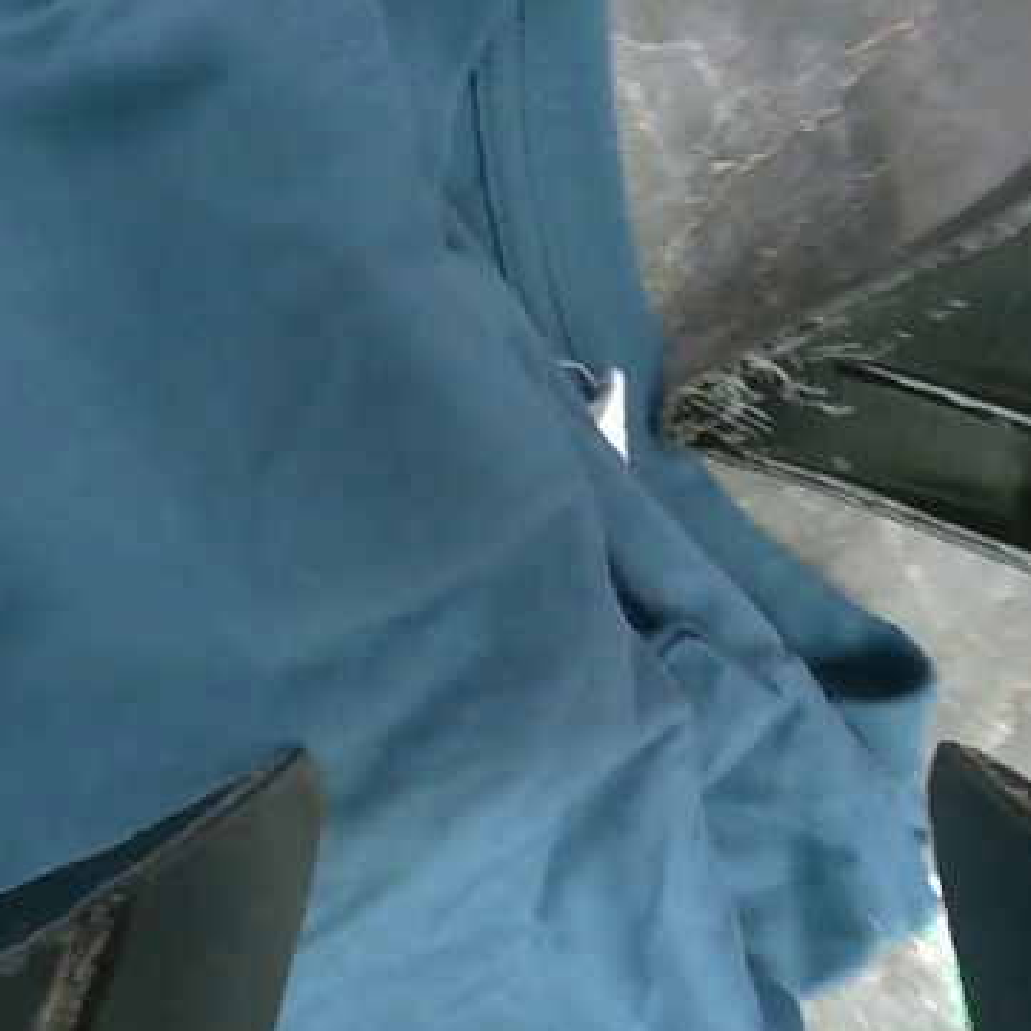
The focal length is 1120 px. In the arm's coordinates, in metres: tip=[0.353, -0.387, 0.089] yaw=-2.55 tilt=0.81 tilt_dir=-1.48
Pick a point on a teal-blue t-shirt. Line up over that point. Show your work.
Teal-blue t-shirt: pixel (169, 298)
Spot straight below the gripper: (557, 739)
Gap right in the picture: about -0.048 m
Gap up in the picture: about 0.063 m
Picture right, in the arm's axes = (cos(yaw), sin(yaw)) = (cos(-2.55), sin(-2.55)) = (-0.830, -0.558)
Picture up, in the arm's axes = (-sin(yaw), cos(yaw)) = (0.558, -0.830)
Move = gap right * picture right + gap up * picture up = -0.048 * (-0.830, -0.558) + 0.063 * (0.558, -0.830) = (0.075, -0.026) m
Target = tip + move = (0.353, -0.387) + (0.075, -0.026) = (0.428, -0.413) m
Distance to move = sqrt(0.075^2 + (-0.026)^2) = 0.079 m
Lined up before the move (within 0.02 m)? 0.079 >= 0.02, so no
